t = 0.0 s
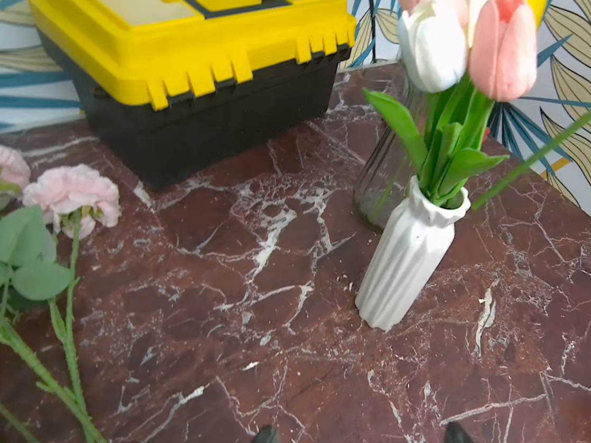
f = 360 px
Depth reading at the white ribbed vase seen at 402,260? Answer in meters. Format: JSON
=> {"result_m": 0.309}
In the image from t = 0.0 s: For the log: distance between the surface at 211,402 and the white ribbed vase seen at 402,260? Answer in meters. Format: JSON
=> {"result_m": 0.212}
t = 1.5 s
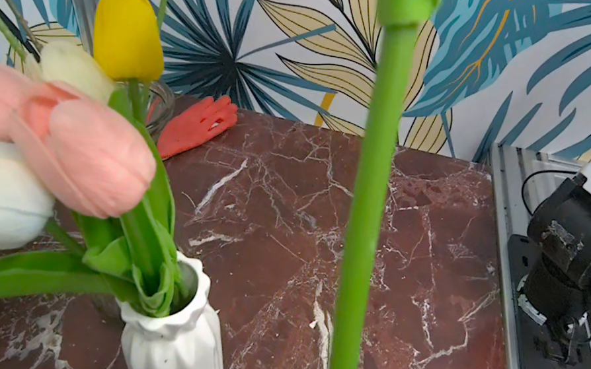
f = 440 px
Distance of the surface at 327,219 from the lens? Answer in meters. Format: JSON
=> {"result_m": 0.581}
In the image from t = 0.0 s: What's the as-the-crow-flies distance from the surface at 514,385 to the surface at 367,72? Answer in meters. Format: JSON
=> {"result_m": 0.651}
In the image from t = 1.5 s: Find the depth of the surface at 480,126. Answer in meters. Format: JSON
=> {"result_m": 0.735}
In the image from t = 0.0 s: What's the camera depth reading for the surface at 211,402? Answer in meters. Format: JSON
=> {"result_m": 0.338}
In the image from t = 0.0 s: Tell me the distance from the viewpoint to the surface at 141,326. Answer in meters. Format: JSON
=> {"result_m": 0.378}
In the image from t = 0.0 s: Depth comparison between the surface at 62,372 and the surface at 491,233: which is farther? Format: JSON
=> {"result": "surface at 491,233"}
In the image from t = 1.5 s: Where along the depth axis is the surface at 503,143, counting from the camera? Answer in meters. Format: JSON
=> {"result_m": 0.743}
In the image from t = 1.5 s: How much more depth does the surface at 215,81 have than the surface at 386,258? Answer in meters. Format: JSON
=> {"result_m": 0.299}
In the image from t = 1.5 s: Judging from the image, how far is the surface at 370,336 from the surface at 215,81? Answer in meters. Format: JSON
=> {"result_m": 0.552}
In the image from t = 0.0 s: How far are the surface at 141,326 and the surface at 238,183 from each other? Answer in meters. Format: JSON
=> {"result_m": 0.214}
